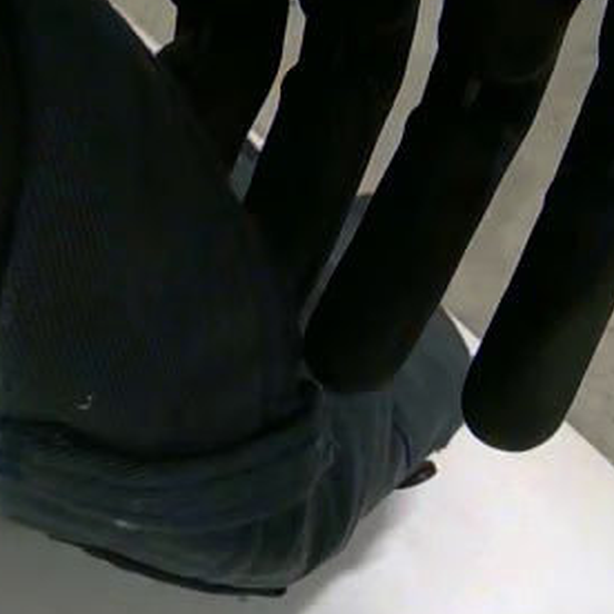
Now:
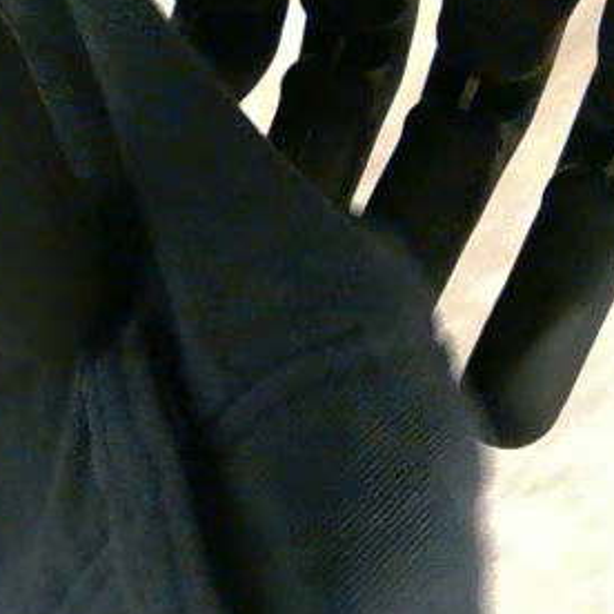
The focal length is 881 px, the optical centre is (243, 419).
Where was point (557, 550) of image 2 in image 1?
out of view
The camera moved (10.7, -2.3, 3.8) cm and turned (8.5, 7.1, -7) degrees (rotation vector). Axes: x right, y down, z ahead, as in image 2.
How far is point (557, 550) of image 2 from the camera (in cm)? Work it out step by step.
In image 1: out of view, so can't triangulate
Depth ≈ 56.4 cm
